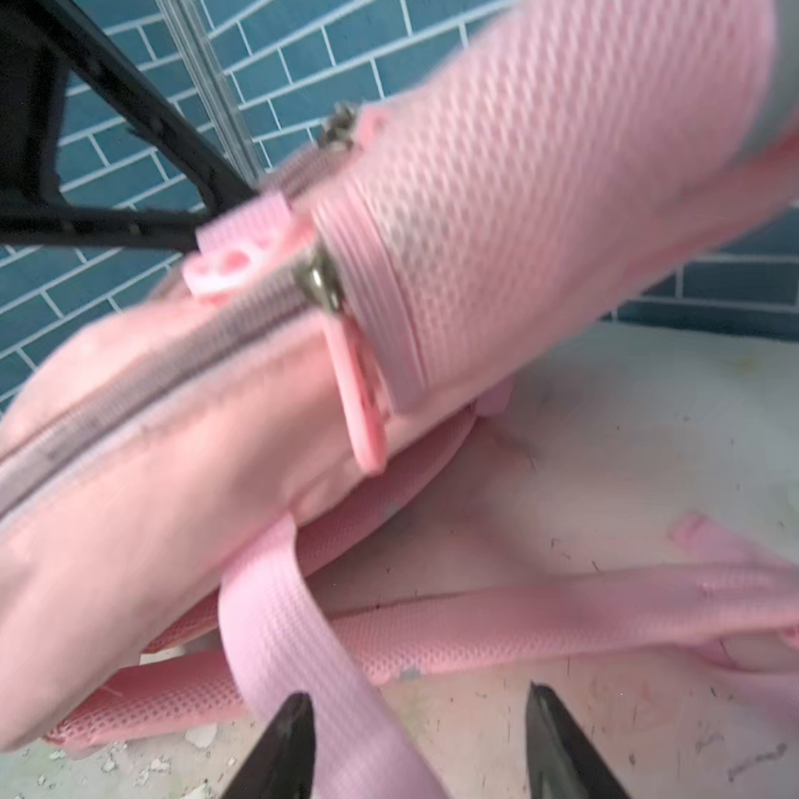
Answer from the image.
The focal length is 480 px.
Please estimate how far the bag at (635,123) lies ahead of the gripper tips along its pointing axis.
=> About 3.7 cm along the axis.
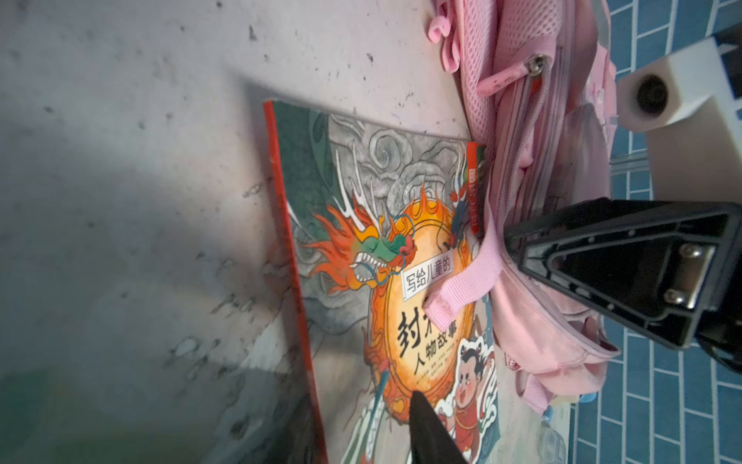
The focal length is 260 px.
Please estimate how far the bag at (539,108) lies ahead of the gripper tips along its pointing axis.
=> About 11.3 cm along the axis.
